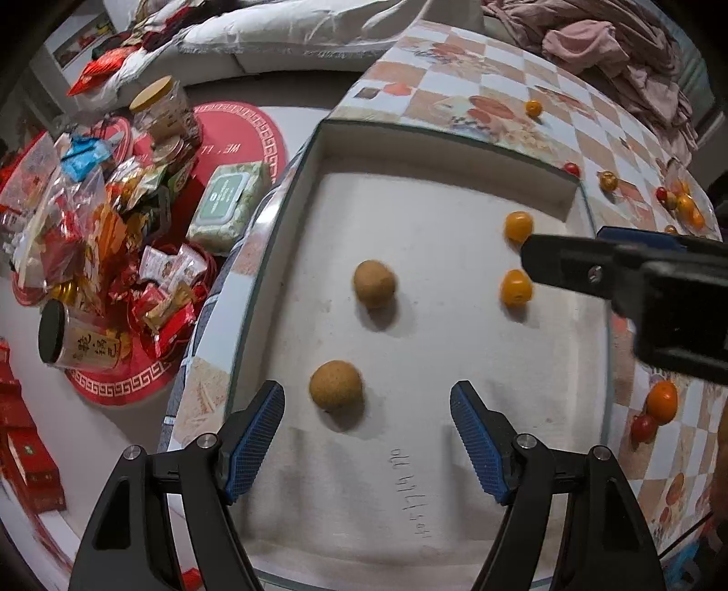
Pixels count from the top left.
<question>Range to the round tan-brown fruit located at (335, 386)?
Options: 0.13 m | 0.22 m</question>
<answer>0.13 m</answer>
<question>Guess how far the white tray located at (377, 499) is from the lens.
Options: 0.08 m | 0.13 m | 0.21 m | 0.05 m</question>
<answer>0.13 m</answer>
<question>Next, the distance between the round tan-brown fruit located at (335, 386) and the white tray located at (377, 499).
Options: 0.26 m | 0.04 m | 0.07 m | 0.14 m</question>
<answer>0.07 m</answer>
